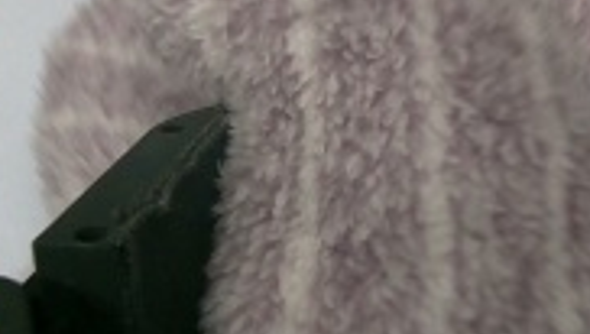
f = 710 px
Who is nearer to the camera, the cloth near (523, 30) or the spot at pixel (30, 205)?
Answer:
The cloth near (523, 30) is in front.
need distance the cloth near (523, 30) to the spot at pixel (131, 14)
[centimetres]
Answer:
Just about 7.5 cm.
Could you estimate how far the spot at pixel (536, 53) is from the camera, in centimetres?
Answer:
Roughly 11.1 cm.
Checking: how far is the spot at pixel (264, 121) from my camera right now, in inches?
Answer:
The camera is 4.0 in from the spot at pixel (264, 121).
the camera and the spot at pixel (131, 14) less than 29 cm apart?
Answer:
Yes.
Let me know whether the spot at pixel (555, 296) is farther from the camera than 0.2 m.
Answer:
No.
